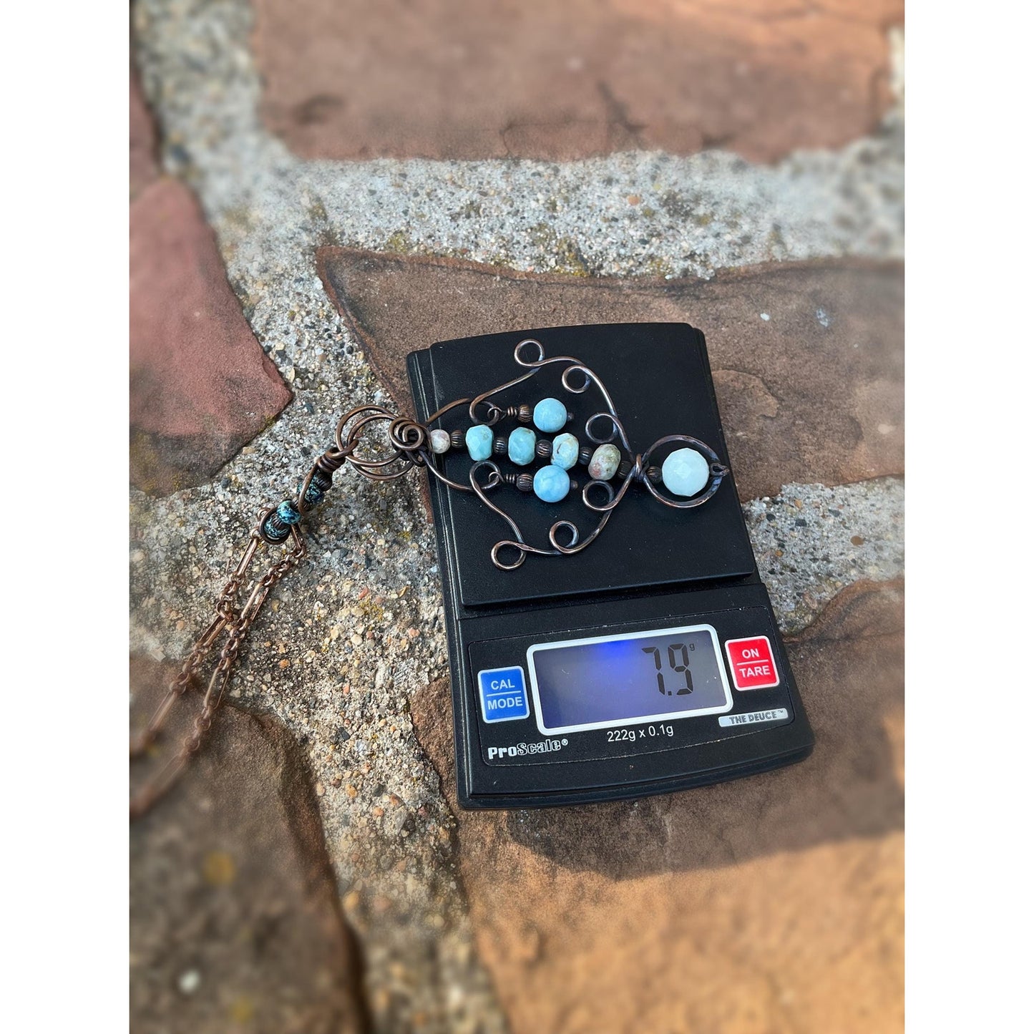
Depth-wise, the red sandstone rock seen at (x=188, y=348) or the digital kitchen scale seen at (x=606, y=609): which comes first? Use a full sentence.
Looking at the red sandstone rock seen at (x=188, y=348) and the digital kitchen scale seen at (x=606, y=609), the camera sits closer to the digital kitchen scale.
What width must the gripper clear to close on the digital kitchen scale seen at (x=606, y=609)? Roughly is fine. Use a full sentence.
The physical width of the digital kitchen scale seen at (x=606, y=609) comes out to 7 centimeters.
How much length does the scale lcd display seen at (x=627, y=678) have? Roughly is fine. Use a full sentence.
Tip to tip, the scale lcd display seen at (x=627, y=678) measures about 4 centimeters.
Work out how far the stone slab seen at (x=748, y=318) is from the camera's viewpoint. Roughly is fine. Use a full sentence.
The image puts the stone slab seen at (x=748, y=318) at a depth of 31 centimeters.
The digital kitchen scale seen at (x=606, y=609) — how long is it? Roughly is fine. Use a full sentence.
In the real world, the longest dimension of the digital kitchen scale seen at (x=606, y=609) is about 10 centimeters.
